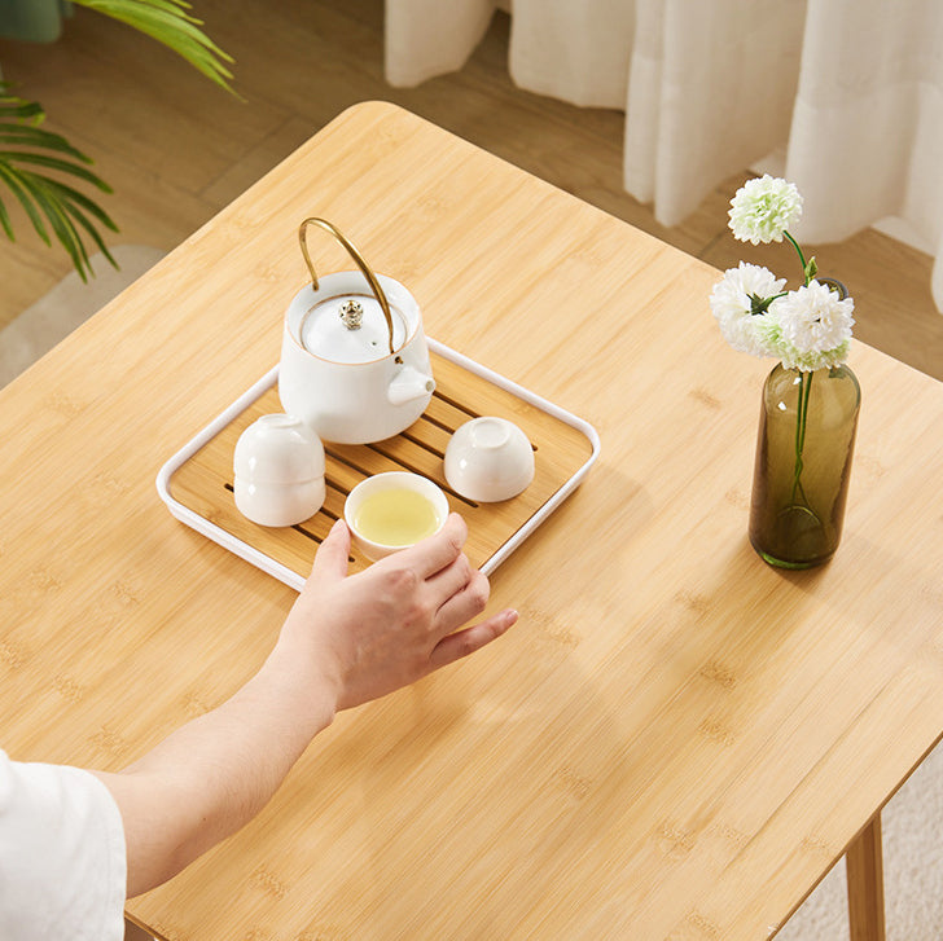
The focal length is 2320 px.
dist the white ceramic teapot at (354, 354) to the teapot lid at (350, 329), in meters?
Roughly 0.02 m.
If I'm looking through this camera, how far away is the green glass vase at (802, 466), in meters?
1.51 m.
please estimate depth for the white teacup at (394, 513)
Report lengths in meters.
Looks like 1.56 m.
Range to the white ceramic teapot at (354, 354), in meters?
Roughly 1.56 m.
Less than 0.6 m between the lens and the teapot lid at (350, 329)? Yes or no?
no
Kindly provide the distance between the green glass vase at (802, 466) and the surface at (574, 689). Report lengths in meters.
Just about 0.21 m.
